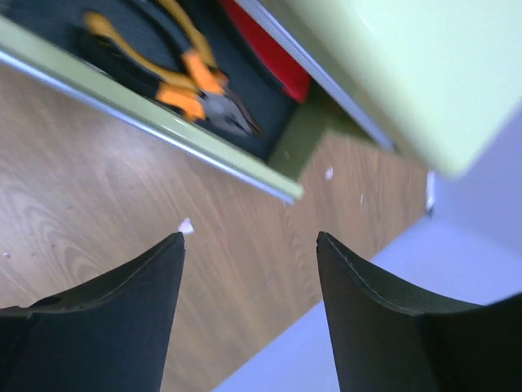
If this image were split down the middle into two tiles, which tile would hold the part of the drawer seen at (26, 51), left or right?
left

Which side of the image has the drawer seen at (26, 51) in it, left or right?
left

